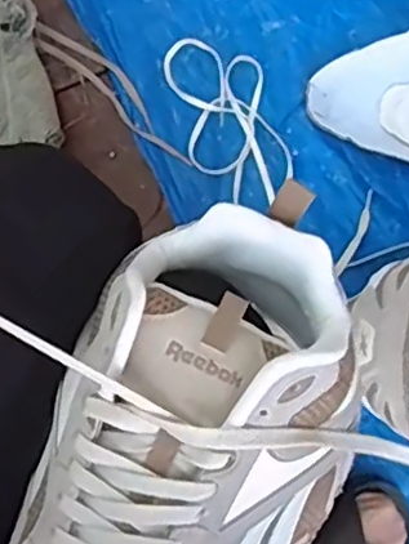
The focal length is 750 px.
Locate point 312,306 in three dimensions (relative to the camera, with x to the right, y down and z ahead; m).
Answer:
(0.051, 0.016, 0.355)

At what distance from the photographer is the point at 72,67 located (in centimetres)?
76.0

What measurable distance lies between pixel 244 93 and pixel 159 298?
1.566 ft

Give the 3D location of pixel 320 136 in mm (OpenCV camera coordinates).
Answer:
(117, -137, 752)

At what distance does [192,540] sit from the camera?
12.30 inches

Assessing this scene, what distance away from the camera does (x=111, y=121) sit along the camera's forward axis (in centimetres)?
75.5

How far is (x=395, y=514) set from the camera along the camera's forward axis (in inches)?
26.38

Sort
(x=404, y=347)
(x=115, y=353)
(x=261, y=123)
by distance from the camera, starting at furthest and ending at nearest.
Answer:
(x=261, y=123) > (x=404, y=347) > (x=115, y=353)

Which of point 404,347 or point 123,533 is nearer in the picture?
point 123,533

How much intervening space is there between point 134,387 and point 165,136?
476 mm

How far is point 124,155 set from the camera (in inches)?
29.54

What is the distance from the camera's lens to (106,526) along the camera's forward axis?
31.1 cm

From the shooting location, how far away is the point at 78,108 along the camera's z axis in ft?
2.480

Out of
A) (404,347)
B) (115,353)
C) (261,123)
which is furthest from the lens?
(261,123)

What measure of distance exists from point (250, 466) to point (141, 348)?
67mm

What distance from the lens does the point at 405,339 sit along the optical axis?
599mm

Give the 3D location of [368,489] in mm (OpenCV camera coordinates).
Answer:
(145, 192, 671)

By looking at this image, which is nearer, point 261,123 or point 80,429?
point 80,429

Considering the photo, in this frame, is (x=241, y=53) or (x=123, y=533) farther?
(x=241, y=53)

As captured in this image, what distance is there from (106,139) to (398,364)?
35.8 cm

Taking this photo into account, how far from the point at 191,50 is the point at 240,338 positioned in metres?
0.505

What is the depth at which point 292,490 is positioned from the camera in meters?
0.333

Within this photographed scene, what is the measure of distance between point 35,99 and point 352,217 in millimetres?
329
